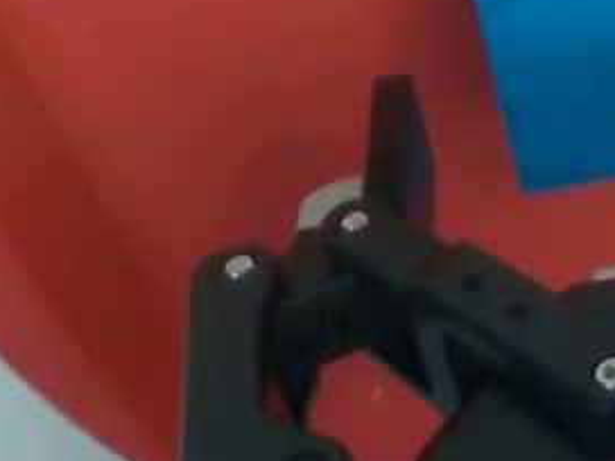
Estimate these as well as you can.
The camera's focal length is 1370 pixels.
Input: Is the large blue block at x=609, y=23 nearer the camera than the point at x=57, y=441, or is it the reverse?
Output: large blue block at x=609, y=23
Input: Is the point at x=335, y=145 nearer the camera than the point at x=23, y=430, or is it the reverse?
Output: point at x=335, y=145
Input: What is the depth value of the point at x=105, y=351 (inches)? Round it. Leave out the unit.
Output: 14
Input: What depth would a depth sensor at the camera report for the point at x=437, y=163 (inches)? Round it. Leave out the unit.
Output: 13
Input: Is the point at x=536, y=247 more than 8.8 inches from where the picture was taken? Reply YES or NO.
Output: YES
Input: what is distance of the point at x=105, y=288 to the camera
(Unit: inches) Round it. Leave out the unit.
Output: 14
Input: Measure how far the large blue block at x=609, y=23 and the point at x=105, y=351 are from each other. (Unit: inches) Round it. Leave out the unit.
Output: 6
